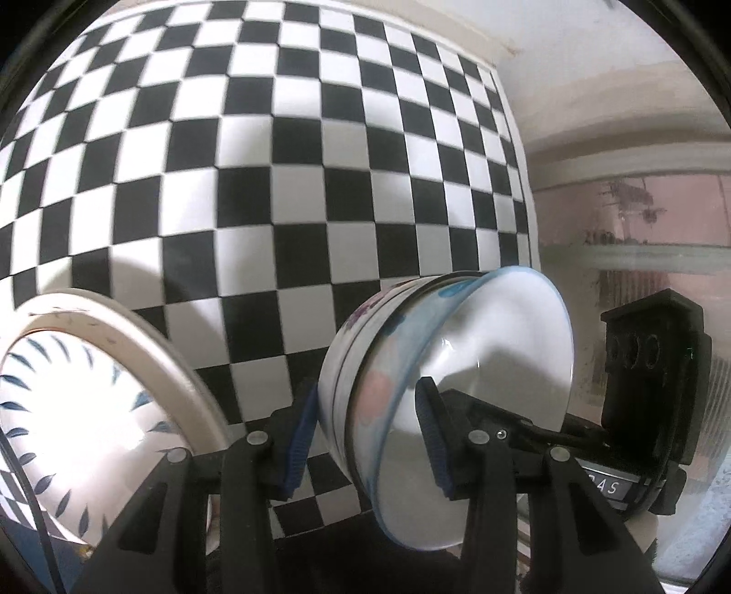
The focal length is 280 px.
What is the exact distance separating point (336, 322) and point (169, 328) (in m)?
0.13

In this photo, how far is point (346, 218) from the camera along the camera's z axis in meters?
0.22

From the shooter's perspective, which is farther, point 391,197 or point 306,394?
point 391,197

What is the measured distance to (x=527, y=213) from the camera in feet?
1.12

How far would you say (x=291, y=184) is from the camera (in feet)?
0.65

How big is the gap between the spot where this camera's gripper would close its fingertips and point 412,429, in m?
0.05

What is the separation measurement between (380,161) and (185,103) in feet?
0.61

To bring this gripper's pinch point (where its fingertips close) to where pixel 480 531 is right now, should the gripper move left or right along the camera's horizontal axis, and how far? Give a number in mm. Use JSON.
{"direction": "right", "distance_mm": 25}

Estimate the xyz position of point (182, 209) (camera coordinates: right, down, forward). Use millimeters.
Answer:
(-134, -72, 160)

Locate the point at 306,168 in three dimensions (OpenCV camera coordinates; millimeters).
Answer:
(-49, -113, 201)

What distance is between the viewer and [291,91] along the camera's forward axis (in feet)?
0.60

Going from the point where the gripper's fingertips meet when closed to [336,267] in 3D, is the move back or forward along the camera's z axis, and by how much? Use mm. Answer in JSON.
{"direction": "forward", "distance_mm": 89}

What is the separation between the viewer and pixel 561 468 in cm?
5.7

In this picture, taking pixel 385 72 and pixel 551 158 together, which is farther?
pixel 551 158

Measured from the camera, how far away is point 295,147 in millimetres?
195

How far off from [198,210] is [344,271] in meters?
0.13

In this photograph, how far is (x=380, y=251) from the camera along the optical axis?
0.775ft

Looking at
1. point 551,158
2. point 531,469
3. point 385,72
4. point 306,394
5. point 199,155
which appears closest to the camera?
point 531,469

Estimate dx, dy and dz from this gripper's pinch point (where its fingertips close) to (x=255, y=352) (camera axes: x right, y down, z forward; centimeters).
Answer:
(-8.4, -0.3, 6.6)

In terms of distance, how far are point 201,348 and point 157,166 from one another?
14.5cm

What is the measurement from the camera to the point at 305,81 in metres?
0.19

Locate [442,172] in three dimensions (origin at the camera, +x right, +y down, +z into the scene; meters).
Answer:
(0.080, -0.146, 0.267)

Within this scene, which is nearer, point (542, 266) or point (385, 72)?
point (385, 72)

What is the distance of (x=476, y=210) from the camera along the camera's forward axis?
0.29m

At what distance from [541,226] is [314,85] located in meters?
0.47

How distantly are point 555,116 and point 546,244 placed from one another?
0.25m

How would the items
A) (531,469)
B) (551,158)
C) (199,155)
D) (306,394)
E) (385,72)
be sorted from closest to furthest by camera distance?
(531,469)
(306,394)
(199,155)
(385,72)
(551,158)
